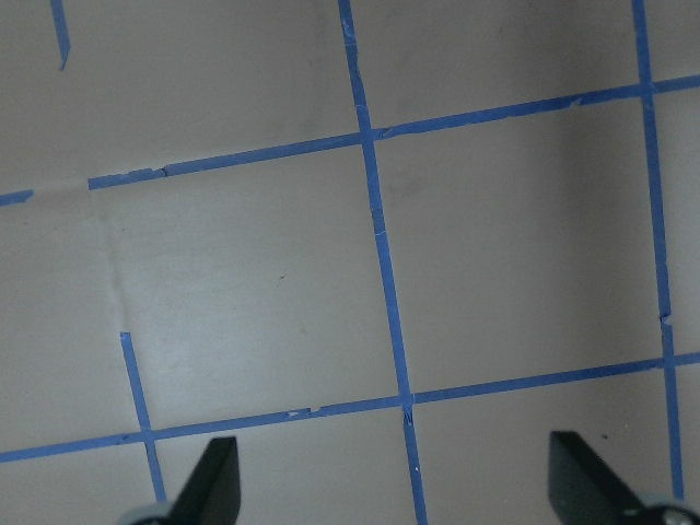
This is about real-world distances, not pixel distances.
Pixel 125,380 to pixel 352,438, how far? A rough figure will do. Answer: ~22 cm
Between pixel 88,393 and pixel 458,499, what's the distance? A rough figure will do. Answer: ~36 cm
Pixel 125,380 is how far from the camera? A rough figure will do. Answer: ~48 cm
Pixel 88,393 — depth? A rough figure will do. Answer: ~48 cm
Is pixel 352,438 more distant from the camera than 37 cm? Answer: Yes
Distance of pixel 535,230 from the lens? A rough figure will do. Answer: ~44 cm
